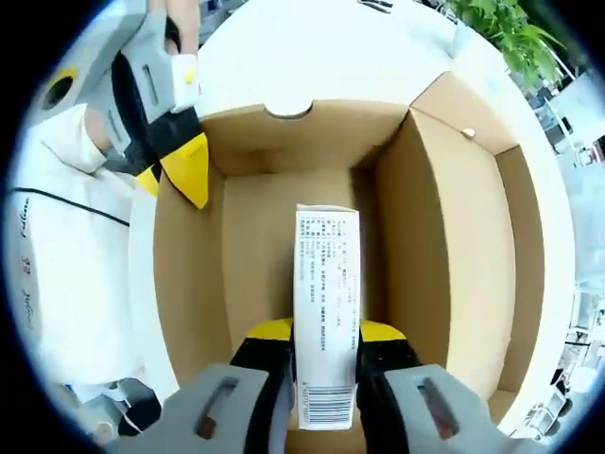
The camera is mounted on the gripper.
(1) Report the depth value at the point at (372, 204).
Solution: 0.183m, roughly.
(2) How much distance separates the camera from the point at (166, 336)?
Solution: Somewhere near 0.077m.
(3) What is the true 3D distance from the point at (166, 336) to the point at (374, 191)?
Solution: ~0.201m
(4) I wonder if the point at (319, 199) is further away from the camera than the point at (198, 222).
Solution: Yes
